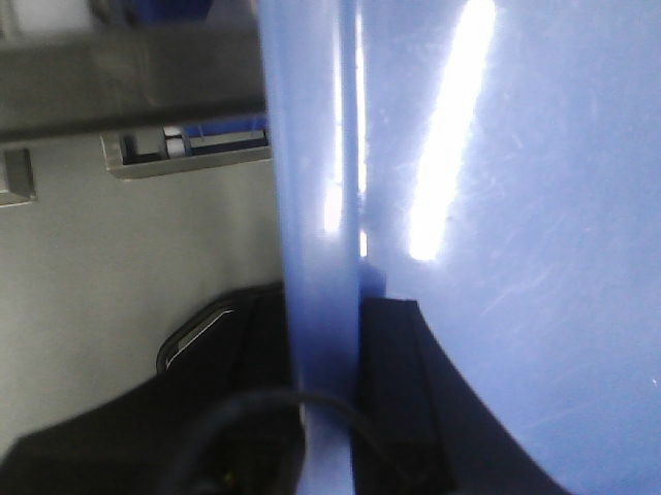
sensor-to-spot at (297,107) distance (millimeters) = 91
sensor-to-spot at (369,197) distance (millimeters) = 126
sensor-to-spot at (429,450) distance (millimeters) = 66
sensor-to-spot at (286,210) distance (millimeters) = 97
sensor-to-spot at (510,108) distance (millimeters) = 125
sensor-to-spot at (311,130) distance (millimeters) = 92
